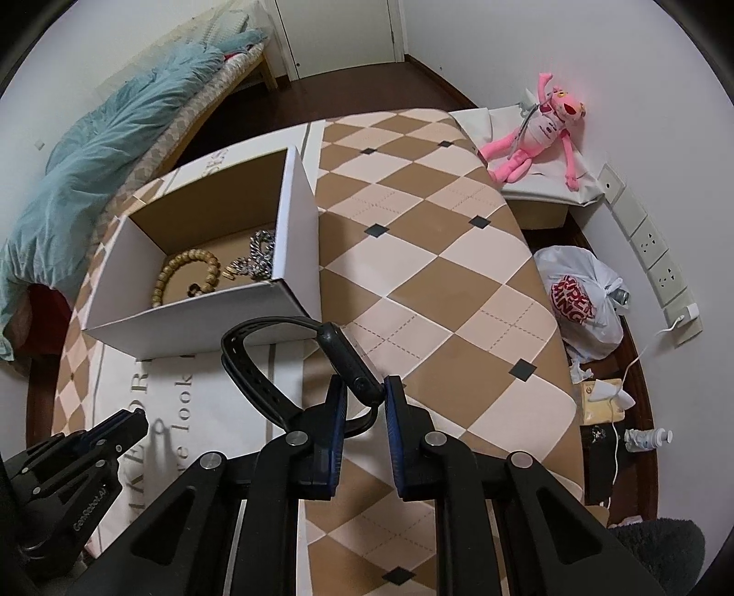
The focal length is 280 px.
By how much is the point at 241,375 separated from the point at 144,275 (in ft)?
0.61

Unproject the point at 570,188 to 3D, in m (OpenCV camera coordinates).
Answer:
(0.521, -0.312, 0.523)

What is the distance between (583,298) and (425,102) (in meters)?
1.33

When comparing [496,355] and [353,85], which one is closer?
[496,355]

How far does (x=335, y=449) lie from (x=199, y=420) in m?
0.15

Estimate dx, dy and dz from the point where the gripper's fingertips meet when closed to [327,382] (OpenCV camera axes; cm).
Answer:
(-2.4, 0.6, 3.9)

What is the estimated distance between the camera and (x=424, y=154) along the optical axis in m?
0.25

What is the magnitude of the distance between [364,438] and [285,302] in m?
0.09

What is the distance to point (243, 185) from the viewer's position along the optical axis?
195mm

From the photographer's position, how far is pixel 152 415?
0.17 meters

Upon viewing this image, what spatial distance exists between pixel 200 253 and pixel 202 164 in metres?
0.21

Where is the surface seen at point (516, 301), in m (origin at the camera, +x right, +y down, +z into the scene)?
(0.103, -0.007, 0.172)

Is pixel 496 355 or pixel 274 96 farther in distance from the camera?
pixel 274 96

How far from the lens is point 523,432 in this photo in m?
0.14

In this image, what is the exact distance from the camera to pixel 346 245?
0.697 ft

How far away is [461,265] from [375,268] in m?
0.06

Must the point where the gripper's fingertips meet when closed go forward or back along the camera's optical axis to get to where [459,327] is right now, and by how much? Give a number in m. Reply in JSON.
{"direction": "forward", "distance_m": 0.042}

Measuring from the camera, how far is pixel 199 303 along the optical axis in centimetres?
12.6

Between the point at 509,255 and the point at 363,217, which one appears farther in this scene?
the point at 363,217

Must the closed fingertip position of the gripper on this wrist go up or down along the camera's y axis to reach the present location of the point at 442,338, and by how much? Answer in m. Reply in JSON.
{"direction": "up", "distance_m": 0.020}

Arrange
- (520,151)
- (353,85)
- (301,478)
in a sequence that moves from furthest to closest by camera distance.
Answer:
(353,85) > (520,151) > (301,478)

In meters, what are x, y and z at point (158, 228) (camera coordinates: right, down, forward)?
(-0.197, -0.080, 0.209)

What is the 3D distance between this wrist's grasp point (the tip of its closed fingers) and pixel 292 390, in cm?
6.2

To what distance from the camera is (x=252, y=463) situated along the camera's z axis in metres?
0.07

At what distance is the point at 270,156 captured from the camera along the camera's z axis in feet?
0.58

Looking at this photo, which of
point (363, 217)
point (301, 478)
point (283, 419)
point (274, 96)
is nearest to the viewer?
point (301, 478)

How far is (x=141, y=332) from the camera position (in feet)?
0.48
